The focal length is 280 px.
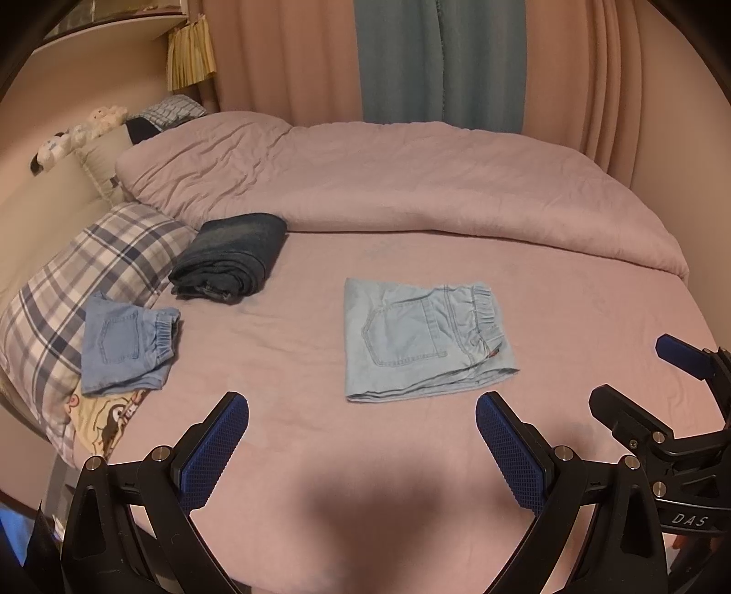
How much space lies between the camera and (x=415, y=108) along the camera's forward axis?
0.901 m

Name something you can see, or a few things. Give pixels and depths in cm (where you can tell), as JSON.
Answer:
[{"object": "plaid pillow", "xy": [92, 260]}, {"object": "light blue pants", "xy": [423, 340], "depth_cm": 34.5}, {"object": "pink bed", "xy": [594, 320], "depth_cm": 33.7}]

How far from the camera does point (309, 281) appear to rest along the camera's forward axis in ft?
1.552

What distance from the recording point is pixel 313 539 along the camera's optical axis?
207 mm

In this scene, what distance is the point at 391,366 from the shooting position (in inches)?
12.81

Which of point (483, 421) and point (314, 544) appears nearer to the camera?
point (483, 421)

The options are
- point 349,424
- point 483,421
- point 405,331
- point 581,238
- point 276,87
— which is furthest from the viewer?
point 276,87

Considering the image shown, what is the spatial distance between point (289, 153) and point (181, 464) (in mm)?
968

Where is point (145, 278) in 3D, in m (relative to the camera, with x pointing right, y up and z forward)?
(-0.460, 0.060, 0.457)

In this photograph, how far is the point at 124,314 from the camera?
35.0cm

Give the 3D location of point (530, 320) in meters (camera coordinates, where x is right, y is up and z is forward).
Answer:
(0.249, -0.019, 0.361)

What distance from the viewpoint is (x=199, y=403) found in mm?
319

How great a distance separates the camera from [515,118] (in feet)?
2.682

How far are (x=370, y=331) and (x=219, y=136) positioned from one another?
0.849m

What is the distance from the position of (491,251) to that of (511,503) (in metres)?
0.426

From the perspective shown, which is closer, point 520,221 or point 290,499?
point 290,499

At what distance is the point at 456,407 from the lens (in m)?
0.290

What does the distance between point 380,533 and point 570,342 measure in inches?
13.73
